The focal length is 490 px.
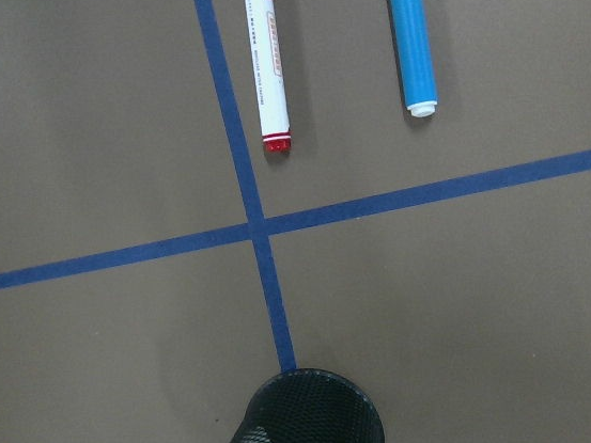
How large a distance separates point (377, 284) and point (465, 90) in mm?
114

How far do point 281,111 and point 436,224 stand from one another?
10.4 centimetres

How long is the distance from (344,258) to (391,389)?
0.08m

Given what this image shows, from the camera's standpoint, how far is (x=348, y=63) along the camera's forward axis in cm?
26.7

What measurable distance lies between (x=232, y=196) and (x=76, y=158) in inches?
4.03

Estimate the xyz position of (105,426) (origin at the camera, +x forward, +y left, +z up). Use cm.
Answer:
(31.8, 12.2, -13.2)

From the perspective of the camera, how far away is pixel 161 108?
28.9cm

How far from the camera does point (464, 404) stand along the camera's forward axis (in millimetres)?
273

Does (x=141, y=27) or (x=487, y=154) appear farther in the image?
(x=141, y=27)

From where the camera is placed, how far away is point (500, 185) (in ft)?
0.85

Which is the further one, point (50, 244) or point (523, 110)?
point (50, 244)

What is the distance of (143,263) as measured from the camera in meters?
0.30

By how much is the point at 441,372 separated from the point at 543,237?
91 millimetres

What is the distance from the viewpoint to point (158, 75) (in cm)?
28.7

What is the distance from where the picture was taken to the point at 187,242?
294 mm

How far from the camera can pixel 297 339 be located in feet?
0.94

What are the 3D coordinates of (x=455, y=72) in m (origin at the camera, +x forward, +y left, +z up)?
(0.257, -0.084, 0.078)

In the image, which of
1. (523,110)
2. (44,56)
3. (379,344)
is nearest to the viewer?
(523,110)

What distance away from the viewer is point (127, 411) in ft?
1.03

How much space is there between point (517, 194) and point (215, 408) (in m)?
0.21

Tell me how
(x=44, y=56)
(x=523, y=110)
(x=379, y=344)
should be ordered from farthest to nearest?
(x=44, y=56), (x=379, y=344), (x=523, y=110)

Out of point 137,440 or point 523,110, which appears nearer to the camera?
point 523,110

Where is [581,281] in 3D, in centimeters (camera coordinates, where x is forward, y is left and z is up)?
(25.5, -14.8, -3.1)
